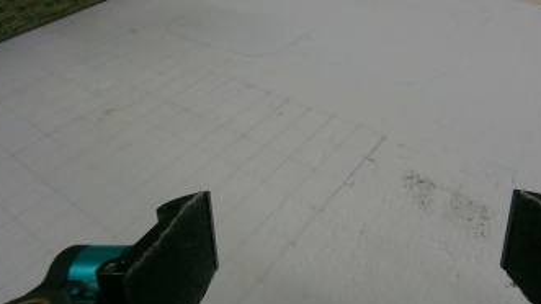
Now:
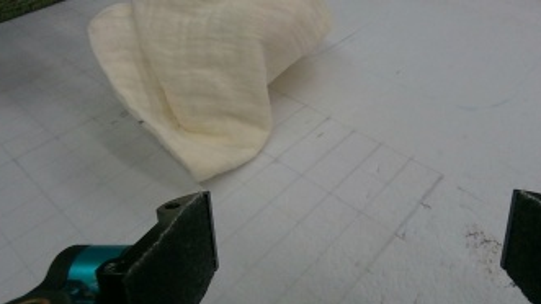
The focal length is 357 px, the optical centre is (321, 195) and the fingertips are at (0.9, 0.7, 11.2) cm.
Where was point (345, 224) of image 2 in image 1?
[302, 179]
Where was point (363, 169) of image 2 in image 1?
[318, 136]
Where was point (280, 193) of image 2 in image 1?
[246, 161]
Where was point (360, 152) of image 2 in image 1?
[315, 124]
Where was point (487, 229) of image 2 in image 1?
[422, 173]
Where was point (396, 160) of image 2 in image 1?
[346, 128]
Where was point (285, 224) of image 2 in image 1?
[251, 183]
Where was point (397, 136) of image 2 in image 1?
[347, 109]
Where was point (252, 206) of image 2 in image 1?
[223, 173]
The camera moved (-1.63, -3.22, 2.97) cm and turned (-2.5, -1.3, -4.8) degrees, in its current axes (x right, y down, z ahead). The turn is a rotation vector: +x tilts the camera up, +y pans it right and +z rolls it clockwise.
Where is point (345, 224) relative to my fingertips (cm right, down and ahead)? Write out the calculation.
Match in image 1: (302, 179)
Lens distortion: small
With the camera's turn undone = (302, 179) rotated by (2.5, 1.3, 4.8) degrees = (312, 162)
Shift in y = 162 − 224 = -62 px
Pixels from centre = 162 − 195 = -33 px
Depth = (focal length × move down − pixels from centre × move ahead) / shift = (357 × (-3.22) − (-33) × 2.97) / (-62) = (-1149.54 − (-98.01)) / (-62) = -1051.53 / (-62) = 17.0 cm
Right of the camera = (x − centre x) × depth / focal length = (345 − 321) × 17.0 / 357 = 1.1 cm
Down from the camera = (y − centre y) × depth / focal length = (224 − 195) × 17.0 / 357 = 1.4 cm
Offset = (right, down, depth) − fingertips = (1.1, 1.4, 17.0) − (0.9, 0.7, 11.2) = (0.2, 0.7, 5.8) cm
Between the fingers? no
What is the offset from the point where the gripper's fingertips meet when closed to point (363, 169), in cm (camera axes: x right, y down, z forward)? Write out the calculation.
Match in image 1: (318, 136)
Lens distortion: small
With the camera's turn undone = (318, 136) rotated by (2.5, 1.3, 4.8) degrees = (332, 120)
Shift in y = 120 − 169 = -49 px
Pixels from centre = 120 − 195 = -75 px
Depth = (focal length × move down − pixels from centre × move ahead) / shift = (357 × (-3.22) − (-75) × 2.97) / (-49) = (-1149.54 − (-222.75)) / (-49) = -926.79 / (-49) = 18.9 cm
Right of the camera = (x − centre x) × depth / focal length = (363 − 321) × 18.9 / 357 = 2.2 cm
Down from the camera = (y − centre y) × depth / focal length = (169 − 195) × 18.9 / 357 = -1.4 cm
Offset = (right, down, depth) − fingertips = (2.2, -1.4, 18.9) − (0.9, 0.7, 11.2) = (1.3, -2.1, 7.7) cm
Between the fingers? no
